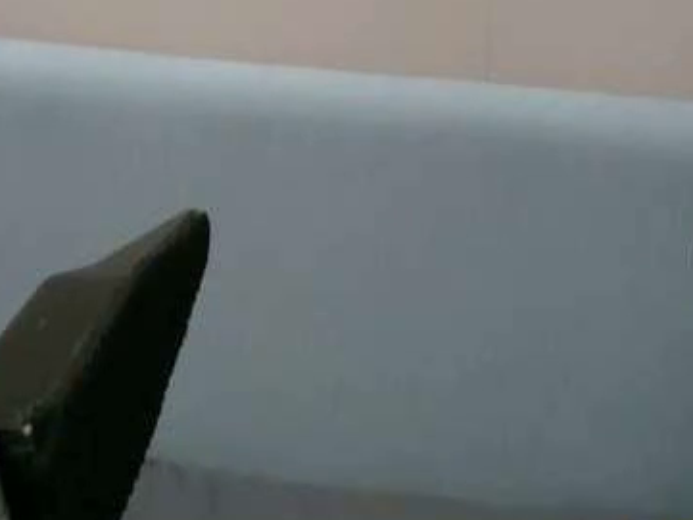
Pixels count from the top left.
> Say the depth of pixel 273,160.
29 in.
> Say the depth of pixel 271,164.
29 in.
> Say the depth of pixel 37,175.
31 in.
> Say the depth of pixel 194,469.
29 in.
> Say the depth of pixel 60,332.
4 in.
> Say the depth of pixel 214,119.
29 in.
